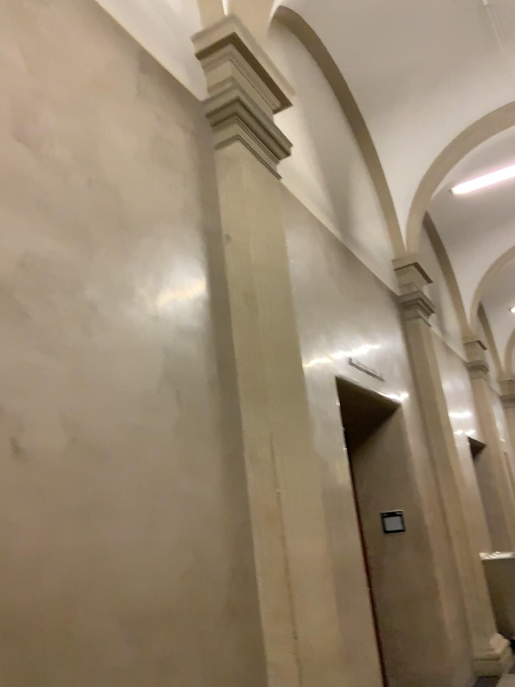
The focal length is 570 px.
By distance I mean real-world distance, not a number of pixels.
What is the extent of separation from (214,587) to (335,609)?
1269 mm

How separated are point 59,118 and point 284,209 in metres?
2.37

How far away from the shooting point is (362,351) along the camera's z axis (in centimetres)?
473

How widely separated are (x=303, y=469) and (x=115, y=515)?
1.17m

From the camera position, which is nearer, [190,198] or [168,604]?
[168,604]

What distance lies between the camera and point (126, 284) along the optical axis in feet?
8.32

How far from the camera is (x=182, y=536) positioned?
2459 mm

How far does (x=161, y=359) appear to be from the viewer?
2631 mm

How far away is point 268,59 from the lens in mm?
3854

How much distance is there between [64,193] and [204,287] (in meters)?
1.01

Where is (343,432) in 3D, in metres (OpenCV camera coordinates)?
(0.67, 0.74, 4.39)

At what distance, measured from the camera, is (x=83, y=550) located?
6.43 feet

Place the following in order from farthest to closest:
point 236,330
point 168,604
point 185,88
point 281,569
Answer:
1. point 185,88
2. point 236,330
3. point 281,569
4. point 168,604

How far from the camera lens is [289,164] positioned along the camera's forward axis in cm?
476

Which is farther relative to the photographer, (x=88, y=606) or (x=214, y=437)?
(x=214, y=437)

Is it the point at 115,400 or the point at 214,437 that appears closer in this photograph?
the point at 115,400

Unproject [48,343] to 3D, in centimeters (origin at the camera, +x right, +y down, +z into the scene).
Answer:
(-75, 3, 205)

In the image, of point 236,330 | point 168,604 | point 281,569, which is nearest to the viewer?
point 168,604

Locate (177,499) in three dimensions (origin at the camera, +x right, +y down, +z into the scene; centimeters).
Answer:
(-35, 71, 250)

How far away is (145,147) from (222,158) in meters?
0.79

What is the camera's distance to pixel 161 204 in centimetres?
296

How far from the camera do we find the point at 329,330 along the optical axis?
15.8ft

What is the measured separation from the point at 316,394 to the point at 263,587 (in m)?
1.79
